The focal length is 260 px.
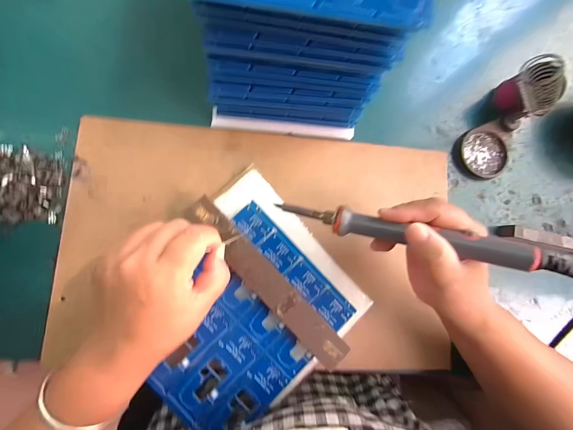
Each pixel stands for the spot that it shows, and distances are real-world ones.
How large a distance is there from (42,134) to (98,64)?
105mm

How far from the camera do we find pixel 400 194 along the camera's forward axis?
30.9cm

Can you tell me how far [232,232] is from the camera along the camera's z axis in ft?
0.828

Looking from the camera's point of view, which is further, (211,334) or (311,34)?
(211,334)

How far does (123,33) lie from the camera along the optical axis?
1.075ft

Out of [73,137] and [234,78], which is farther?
[73,137]

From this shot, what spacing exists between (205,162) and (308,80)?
14.4 centimetres

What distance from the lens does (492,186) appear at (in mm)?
334

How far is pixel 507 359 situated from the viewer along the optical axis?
0.702ft

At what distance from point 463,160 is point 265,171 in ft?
0.832

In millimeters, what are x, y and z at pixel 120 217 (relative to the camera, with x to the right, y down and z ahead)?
(-181, 2, 279)

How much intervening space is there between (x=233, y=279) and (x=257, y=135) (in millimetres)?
167

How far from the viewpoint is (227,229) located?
0.826 feet

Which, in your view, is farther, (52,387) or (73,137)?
(73,137)

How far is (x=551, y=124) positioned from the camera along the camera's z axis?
348 mm

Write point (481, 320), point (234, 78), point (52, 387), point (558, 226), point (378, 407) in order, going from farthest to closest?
1. point (558, 226)
2. point (378, 407)
3. point (234, 78)
4. point (481, 320)
5. point (52, 387)

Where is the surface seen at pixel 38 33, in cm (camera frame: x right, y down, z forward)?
(-28.4, -20.8, 29.4)

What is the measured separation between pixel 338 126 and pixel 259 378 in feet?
0.950

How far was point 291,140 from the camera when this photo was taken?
12.28 inches

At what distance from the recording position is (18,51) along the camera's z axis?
282 mm

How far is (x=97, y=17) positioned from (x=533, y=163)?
0.594 meters

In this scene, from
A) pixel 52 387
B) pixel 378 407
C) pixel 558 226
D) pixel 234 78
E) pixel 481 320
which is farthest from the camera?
pixel 558 226

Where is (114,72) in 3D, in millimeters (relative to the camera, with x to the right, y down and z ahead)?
(-211, -174, 313)
